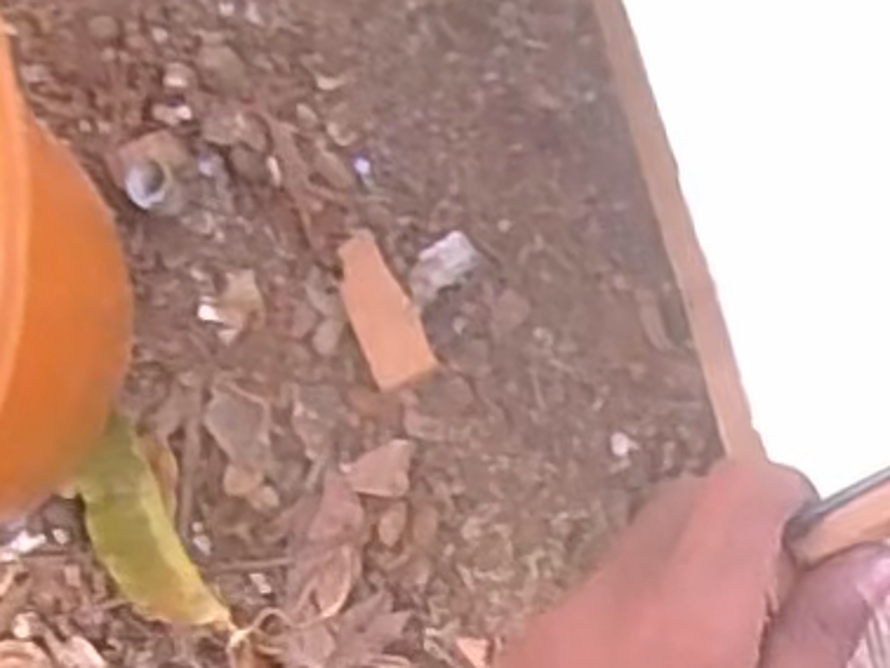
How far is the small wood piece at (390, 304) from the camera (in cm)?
46.0
